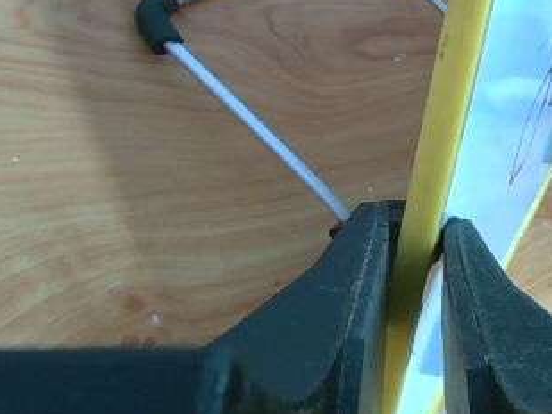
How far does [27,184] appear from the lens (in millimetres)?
219

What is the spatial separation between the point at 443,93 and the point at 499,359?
51 millimetres

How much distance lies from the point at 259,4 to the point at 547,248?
0.563 feet

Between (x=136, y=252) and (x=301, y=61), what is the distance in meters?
0.11

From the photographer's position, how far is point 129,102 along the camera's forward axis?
0.814 feet

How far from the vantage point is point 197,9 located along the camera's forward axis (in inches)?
11.09

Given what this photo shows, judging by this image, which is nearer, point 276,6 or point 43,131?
point 43,131

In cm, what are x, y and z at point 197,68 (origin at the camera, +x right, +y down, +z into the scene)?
(-2.6, -4.7, 26.7)

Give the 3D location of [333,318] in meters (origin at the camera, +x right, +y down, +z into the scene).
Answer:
(0.007, 0.013, 0.092)

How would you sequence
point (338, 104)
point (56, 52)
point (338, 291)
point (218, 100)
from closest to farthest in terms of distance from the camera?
1. point (338, 291)
2. point (56, 52)
3. point (218, 100)
4. point (338, 104)

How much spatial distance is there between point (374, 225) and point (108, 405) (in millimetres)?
97

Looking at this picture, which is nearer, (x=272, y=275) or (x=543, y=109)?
(x=543, y=109)

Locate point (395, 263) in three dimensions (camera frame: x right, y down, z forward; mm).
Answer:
(21, 10, 133)

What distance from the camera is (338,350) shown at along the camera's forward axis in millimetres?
82

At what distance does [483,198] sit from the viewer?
6.25 inches

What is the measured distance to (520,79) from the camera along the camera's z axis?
0.493ft

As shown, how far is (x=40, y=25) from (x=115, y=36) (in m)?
0.02

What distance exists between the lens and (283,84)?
0.29 m

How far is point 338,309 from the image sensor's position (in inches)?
3.72

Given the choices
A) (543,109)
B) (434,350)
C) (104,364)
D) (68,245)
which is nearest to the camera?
(104,364)

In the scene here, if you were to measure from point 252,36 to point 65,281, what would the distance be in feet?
0.40

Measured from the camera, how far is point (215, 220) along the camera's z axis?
0.25 m

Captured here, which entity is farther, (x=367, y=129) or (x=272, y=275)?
(x=367, y=129)
